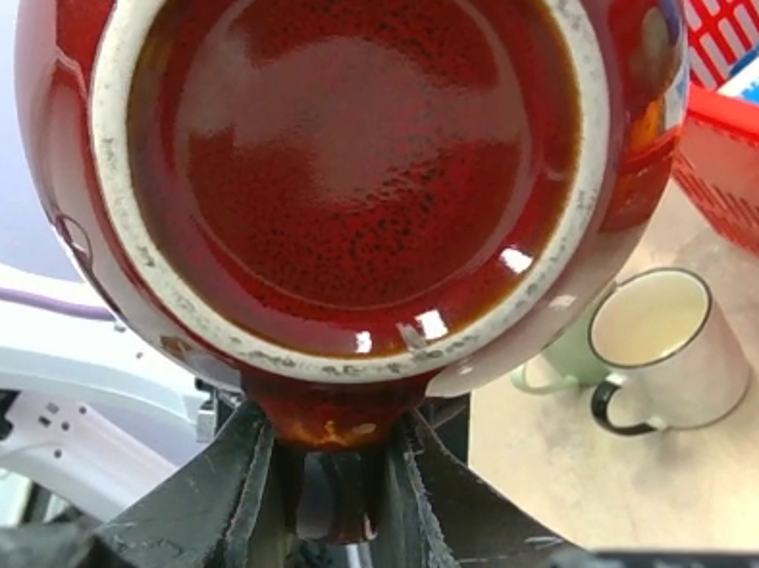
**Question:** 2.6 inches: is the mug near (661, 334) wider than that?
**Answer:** Yep

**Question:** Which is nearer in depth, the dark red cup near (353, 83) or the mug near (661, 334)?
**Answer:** The dark red cup

